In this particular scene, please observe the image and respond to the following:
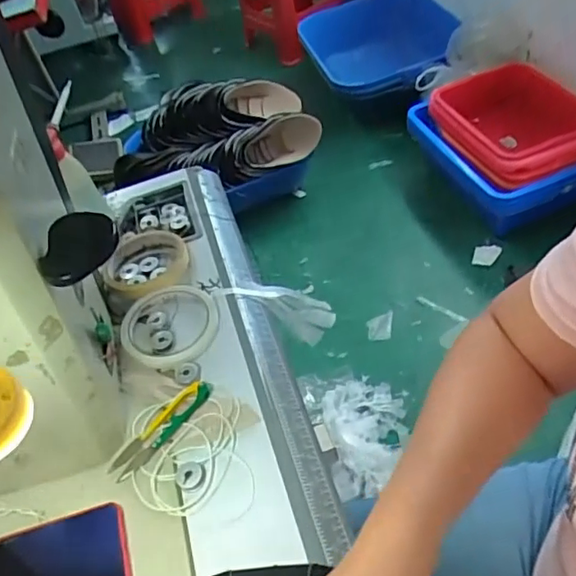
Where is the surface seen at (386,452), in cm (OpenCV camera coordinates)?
(20.3, 34.1, 117.5)

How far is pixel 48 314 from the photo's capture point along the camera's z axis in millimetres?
358

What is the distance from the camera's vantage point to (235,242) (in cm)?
65.8

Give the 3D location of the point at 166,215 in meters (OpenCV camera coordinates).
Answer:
(-0.145, -0.087, 0.676)

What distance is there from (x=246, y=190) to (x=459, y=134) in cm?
60.2

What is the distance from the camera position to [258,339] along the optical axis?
549 millimetres

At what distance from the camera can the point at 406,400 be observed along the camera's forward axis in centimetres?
127.7

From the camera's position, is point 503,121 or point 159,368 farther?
point 503,121

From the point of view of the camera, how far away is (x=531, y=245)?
136.3 centimetres

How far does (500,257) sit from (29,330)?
1299 mm

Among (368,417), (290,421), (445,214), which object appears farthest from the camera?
(445,214)

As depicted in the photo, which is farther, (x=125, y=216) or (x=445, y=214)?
(x=445, y=214)

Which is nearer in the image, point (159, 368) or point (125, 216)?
point (159, 368)

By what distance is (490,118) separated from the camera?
63.08 inches

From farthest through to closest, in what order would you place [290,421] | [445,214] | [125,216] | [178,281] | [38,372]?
[445,214] > [125,216] > [178,281] > [290,421] > [38,372]

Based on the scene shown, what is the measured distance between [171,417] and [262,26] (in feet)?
8.557

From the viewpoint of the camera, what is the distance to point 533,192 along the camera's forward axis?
1339mm

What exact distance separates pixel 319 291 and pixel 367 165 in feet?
1.470

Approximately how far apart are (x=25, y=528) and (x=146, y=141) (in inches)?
58.24

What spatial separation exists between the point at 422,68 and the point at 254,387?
1.375 meters

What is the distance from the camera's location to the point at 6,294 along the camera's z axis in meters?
0.327

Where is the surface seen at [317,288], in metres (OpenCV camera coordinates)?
(0.081, 0.001, 1.568)

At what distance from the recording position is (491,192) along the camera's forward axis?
134.0 cm
